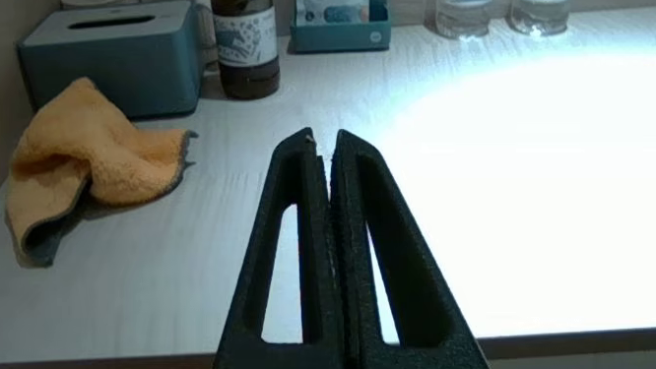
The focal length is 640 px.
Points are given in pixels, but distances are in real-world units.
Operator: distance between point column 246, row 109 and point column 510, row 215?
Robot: roughly 11.3 in
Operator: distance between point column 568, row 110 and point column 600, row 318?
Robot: roughly 10.7 in
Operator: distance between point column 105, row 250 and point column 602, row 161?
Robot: roughly 15.8 in
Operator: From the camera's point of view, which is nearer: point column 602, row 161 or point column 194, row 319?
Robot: point column 194, row 319
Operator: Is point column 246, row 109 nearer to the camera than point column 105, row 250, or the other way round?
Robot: point column 105, row 250
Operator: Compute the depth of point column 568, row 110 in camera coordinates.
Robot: roughly 24.3 in
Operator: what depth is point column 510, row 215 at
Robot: roughly 19.1 in
